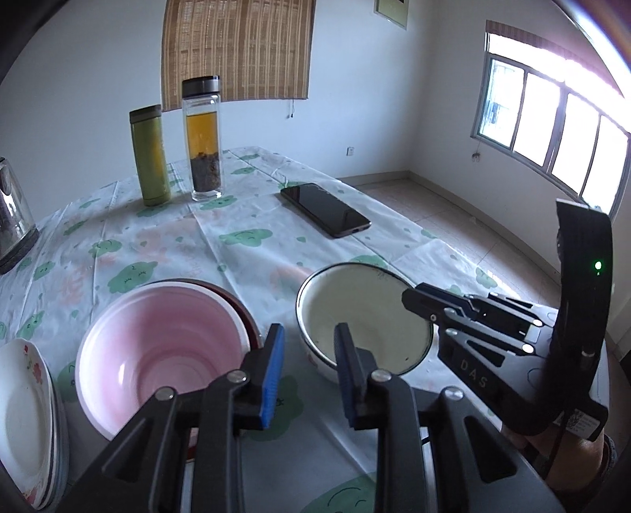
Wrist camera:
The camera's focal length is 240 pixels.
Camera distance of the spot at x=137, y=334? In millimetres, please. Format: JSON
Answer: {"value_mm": 140}
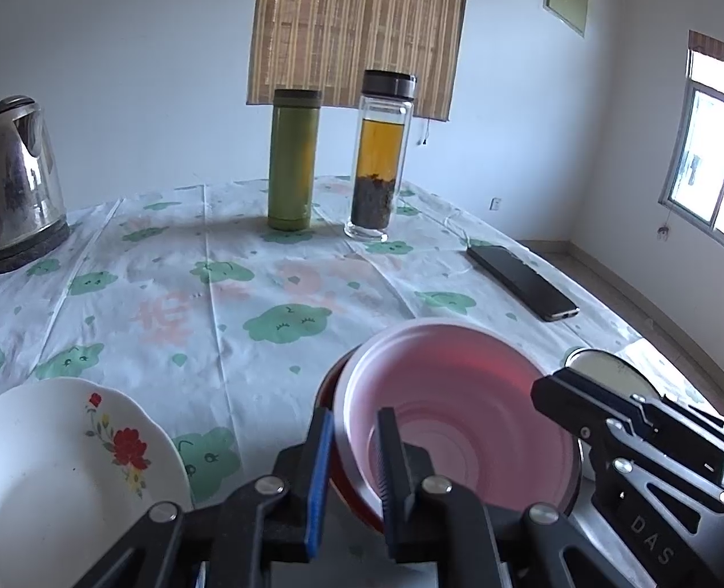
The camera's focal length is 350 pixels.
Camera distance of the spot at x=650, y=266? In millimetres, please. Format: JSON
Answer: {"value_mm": 2251}
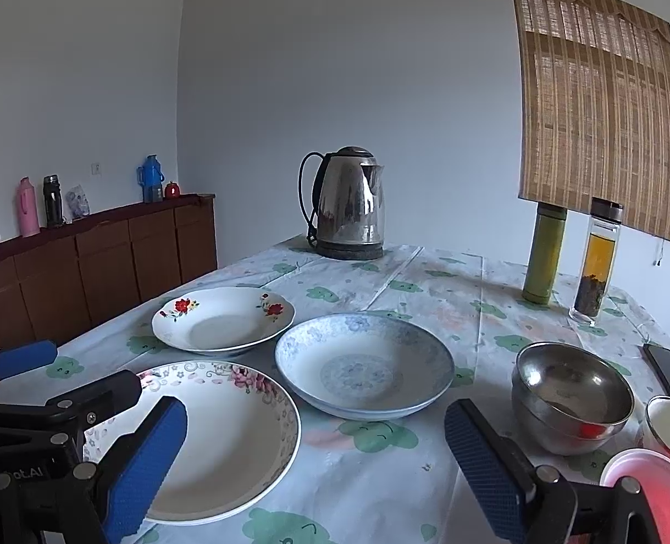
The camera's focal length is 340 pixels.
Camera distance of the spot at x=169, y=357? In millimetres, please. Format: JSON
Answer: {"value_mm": 338}
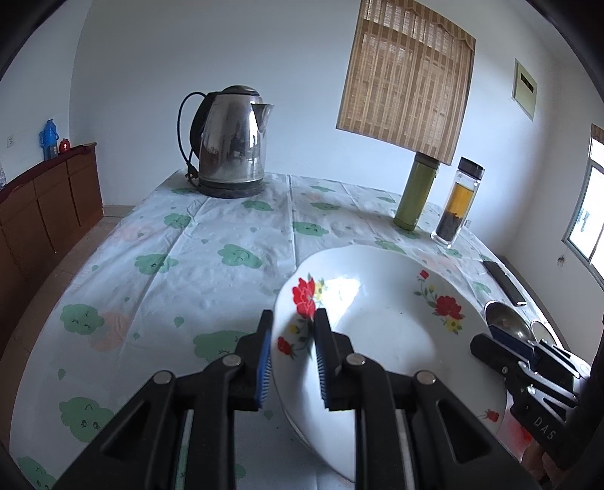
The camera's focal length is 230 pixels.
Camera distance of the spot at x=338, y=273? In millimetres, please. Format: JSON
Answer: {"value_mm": 161}
